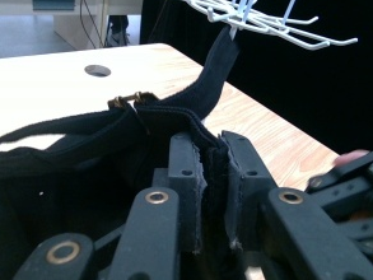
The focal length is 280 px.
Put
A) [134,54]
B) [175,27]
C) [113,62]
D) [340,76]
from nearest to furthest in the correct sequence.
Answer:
1. [113,62]
2. [134,54]
3. [340,76]
4. [175,27]

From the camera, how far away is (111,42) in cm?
202.5

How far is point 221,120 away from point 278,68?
807mm

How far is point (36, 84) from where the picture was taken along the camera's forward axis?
0.43 metres

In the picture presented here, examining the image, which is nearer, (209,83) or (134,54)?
(209,83)

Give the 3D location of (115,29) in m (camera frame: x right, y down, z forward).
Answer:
(-0.526, -0.811, 2.013)

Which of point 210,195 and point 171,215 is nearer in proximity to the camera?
point 171,215

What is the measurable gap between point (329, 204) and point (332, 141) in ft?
3.60

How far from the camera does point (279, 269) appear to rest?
0.218ft

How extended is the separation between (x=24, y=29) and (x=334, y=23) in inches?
80.27

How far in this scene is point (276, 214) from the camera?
64 mm

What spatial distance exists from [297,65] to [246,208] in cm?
117.8

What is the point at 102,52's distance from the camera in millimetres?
579

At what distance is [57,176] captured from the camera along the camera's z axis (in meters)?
0.14

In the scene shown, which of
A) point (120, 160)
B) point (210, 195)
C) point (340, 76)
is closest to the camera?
point (210, 195)

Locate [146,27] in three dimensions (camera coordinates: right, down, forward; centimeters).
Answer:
(-22.7, -64.6, 157.4)

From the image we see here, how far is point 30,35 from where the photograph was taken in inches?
77.61

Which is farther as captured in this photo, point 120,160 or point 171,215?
point 120,160

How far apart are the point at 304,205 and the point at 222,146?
40 mm

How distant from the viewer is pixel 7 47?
1.75 meters

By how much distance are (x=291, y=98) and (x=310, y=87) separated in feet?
0.29

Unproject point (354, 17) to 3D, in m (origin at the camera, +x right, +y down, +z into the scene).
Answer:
(0.584, -0.427, 0.966)

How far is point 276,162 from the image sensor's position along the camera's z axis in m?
0.44
